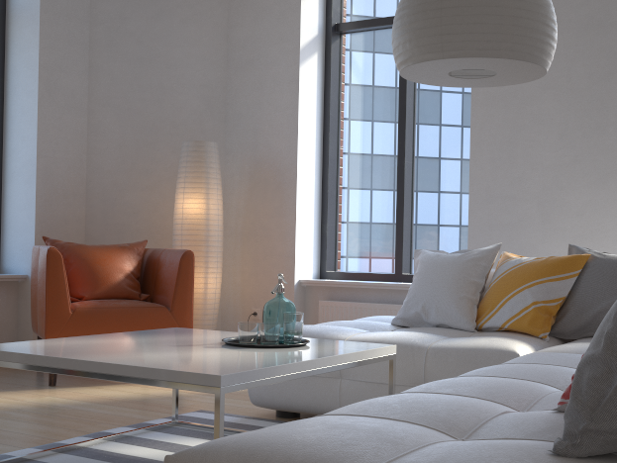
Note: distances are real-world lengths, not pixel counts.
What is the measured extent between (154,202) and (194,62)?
1079mm

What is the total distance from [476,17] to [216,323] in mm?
3683

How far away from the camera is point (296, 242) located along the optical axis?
6.25 m

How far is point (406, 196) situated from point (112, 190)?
2.12 m

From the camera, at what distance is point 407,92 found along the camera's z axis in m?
6.20

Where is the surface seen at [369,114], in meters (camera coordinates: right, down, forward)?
(0.45, -0.86, 6.49)

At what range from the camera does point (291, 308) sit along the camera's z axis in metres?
3.32

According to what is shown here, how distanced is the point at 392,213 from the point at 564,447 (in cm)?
487

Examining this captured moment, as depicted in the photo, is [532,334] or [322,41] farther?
[322,41]

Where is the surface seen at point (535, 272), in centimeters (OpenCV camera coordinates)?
(107, 19, 412)

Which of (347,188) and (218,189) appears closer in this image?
(218,189)

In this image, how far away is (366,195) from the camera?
6476 mm

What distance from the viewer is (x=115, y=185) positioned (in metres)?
6.42

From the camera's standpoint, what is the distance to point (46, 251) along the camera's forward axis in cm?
502

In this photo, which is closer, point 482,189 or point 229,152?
point 482,189

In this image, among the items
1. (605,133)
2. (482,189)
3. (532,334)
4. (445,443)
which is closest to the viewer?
(445,443)

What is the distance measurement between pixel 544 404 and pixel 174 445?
173 centimetres

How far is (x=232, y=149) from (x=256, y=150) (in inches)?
8.5

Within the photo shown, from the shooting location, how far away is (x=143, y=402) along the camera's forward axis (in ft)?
14.9

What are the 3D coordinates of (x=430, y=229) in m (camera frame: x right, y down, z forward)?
(0.86, -0.02, 6.19)

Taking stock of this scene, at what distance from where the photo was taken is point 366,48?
21.4ft

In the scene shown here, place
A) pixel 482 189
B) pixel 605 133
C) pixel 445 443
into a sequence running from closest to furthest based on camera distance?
pixel 445 443 → pixel 605 133 → pixel 482 189

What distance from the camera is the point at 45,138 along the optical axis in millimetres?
6056
